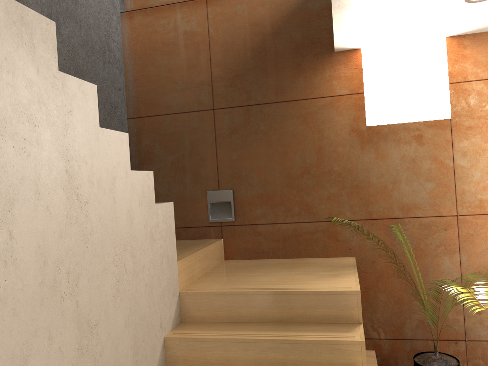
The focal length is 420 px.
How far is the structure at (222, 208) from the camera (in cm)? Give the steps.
Edge pixels: (220, 190), (220, 221)
True span: about 26.5 cm
Apparent span = 221 - 190 = 31 px
Distance = focal length * true span / apparent span = 420 * 26.5 / 31 = 359.0 cm
